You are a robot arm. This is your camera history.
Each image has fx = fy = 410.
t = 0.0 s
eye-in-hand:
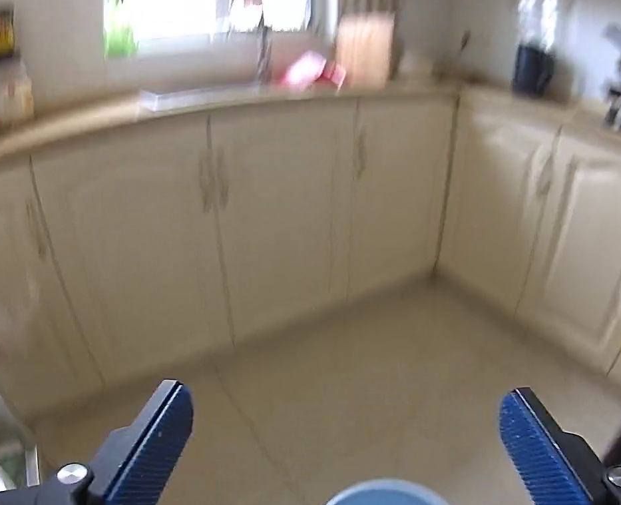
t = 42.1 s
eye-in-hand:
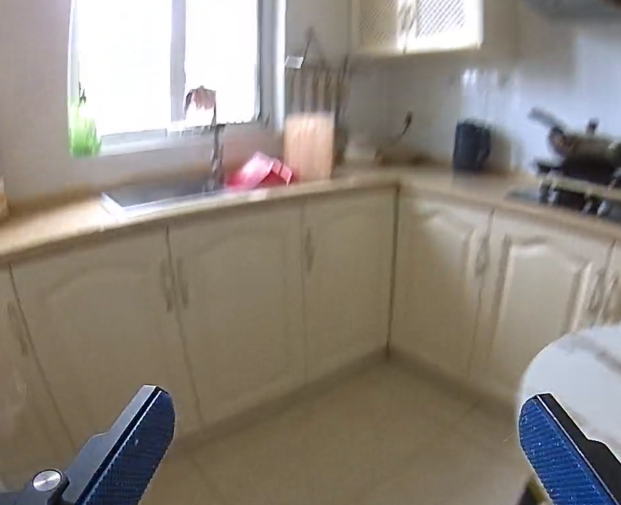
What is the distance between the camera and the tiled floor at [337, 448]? 1.29 metres
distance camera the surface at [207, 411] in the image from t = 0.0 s 1.21 metres
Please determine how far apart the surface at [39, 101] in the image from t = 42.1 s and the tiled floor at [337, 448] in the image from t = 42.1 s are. 1.56 metres
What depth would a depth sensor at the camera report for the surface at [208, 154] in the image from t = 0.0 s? 1.05 metres
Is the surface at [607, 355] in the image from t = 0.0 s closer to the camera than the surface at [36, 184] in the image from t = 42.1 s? yes
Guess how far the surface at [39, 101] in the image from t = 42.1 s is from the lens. 1.22 metres
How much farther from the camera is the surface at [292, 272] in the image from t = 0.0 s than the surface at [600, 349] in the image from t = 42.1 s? 0.79 metres
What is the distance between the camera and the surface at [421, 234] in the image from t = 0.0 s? 1.59 metres
